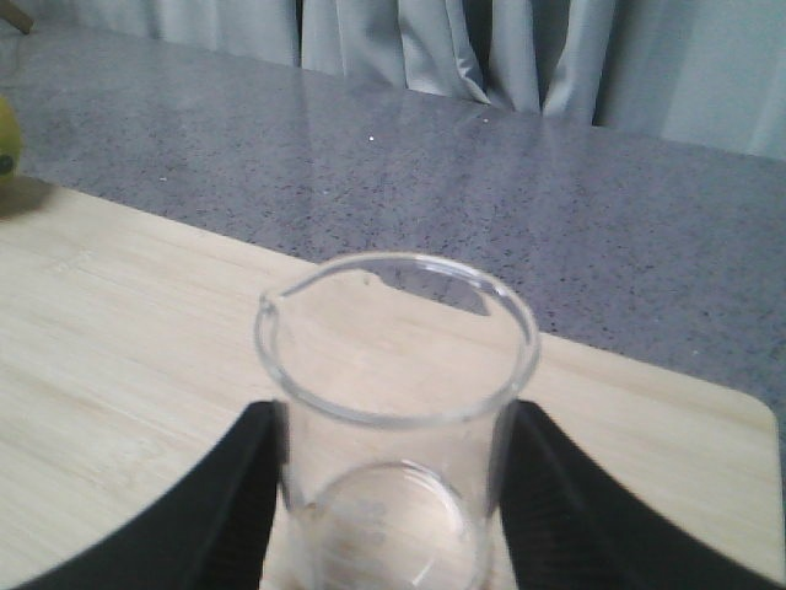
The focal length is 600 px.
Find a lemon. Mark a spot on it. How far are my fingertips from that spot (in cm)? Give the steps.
Where the fingertips would meet: pixel (400, 445), depth: about 11.7 cm
Lemon: pixel (9, 128), depth: about 25.6 cm
Ahead = object depth - fingertip depth = 25.6 - 11.7 = 13.9 cm
Right of the fingertips: about -16.5 cm
Down from the fingertips: about -9.7 cm
Distance = sqrt(ahead^2 + right^2 + down^2) = sqrt(13.9^2 + (-16.5)^2 + (-9.7)^2) = 23.7 cm
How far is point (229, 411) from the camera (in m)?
0.166
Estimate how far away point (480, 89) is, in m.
0.509
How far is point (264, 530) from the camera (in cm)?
8.2
